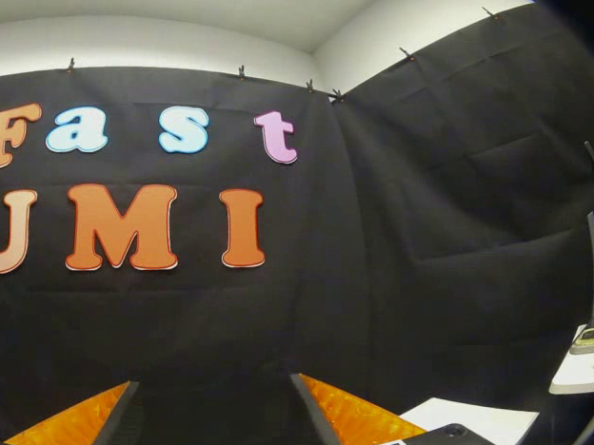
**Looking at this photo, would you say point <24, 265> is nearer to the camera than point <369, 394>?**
yes

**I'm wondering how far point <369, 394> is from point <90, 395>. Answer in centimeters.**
The Euclidean distance from point <90, 395> to point <369, 394> measures 124.9 cm.

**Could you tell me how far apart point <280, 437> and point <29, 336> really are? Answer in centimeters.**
A straight line from point <280, 437> to point <29, 336> would be 118.2 cm long.

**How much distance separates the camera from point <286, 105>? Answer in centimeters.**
The distance from the camera to point <286, 105> comes out to 156.0 cm.

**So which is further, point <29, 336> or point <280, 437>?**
Comparing point <280, 437> and point <29, 336>, the more distant object is point <280, 437>.

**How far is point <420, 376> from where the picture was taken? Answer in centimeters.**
Point <420, 376> appears at a camera distance of 111.7 cm.

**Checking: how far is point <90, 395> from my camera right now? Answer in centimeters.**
From the lens, point <90, 395> is about 79.0 cm away.

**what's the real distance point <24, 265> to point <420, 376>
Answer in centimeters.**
Point <420, 376> lies at a distance from point <24, 265> of about 166.8 cm.

